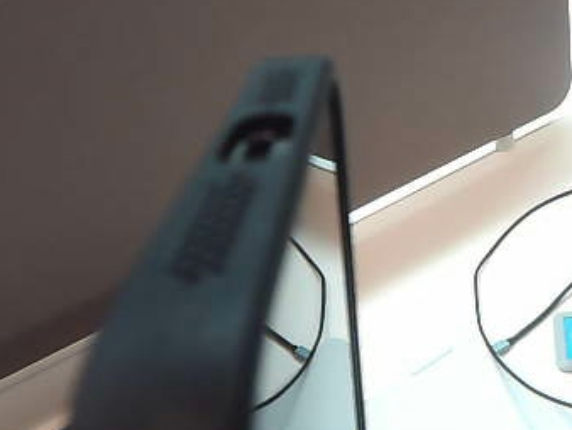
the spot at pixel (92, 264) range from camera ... 0.730 metres.
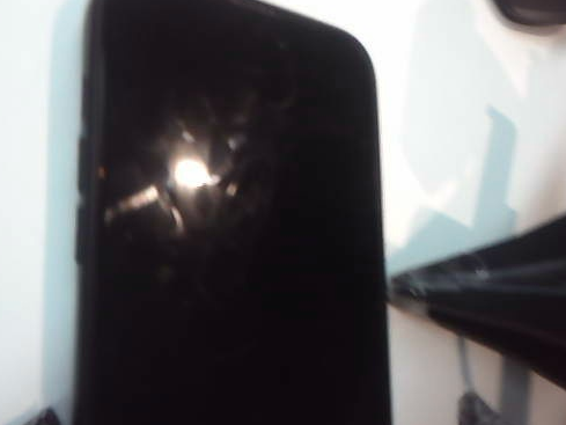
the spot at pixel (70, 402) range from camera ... 0.110 metres.
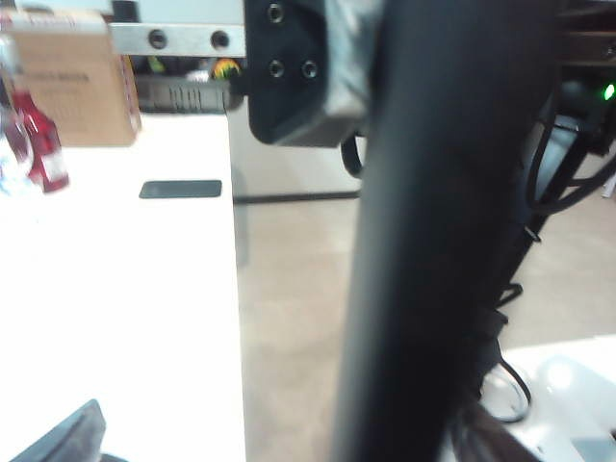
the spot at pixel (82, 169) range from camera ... 1.005 metres.
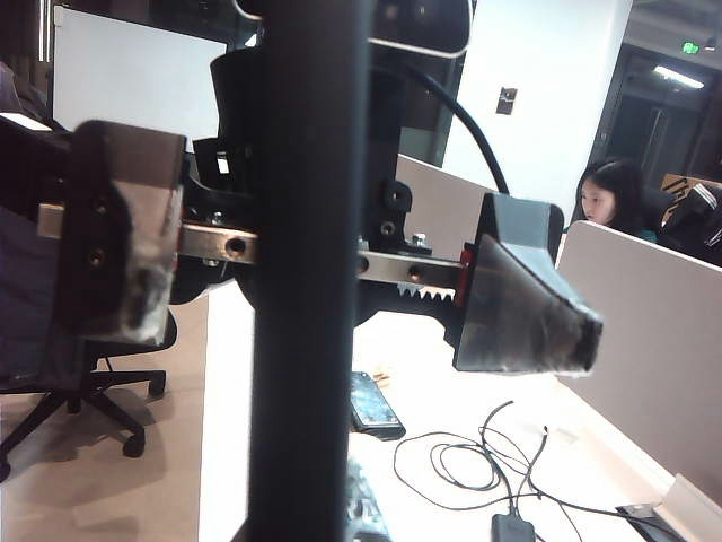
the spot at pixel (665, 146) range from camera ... 5.201 metres.
